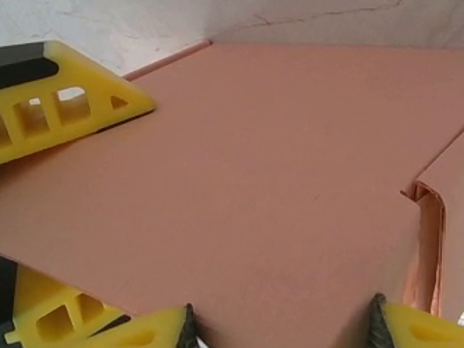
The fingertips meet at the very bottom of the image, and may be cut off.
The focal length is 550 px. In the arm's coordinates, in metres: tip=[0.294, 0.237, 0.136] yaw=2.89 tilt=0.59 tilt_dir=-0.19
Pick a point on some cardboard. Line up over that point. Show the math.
Cardboard: at (297, 181)
Spot straight below the gripper: (283, 334)
Error right in the picture ≈ -0.018 m, ignoring height (the point only appears right of the landing spot because of the viewpoint)
Error up in the picture ≈ 0.006 m
Picture right, in the arm's axes = (cos(yaw), sin(yaw)) = (cos(2.89), sin(2.89)) = (-0.969, 0.249)
Picture up, in the arm's axes = (-sin(yaw), cos(yaw)) = (-0.249, -0.969)
Move = error right × picture right + error up × picture up = -0.018 × (-0.969, 0.249) + 0.006 × (-0.249, -0.969) = (0.016, -0.010) m
New position = tip + move = (0.294, 0.237) + (0.016, -0.010) = (0.310, 0.227) m
Distance to move = √(0.016² + (-0.010)²) = 0.019 m
Already lined up (within 0.02 m)? 0.019 < 0.02, so yes
